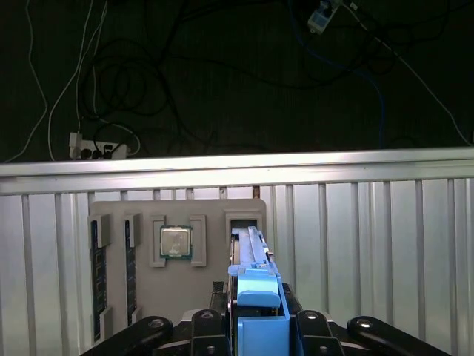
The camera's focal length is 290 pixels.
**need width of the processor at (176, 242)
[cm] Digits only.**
3.6

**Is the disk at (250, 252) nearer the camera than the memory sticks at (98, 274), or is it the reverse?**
disk

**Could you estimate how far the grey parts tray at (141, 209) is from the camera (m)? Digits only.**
0.342

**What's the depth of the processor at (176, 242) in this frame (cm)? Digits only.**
33.3

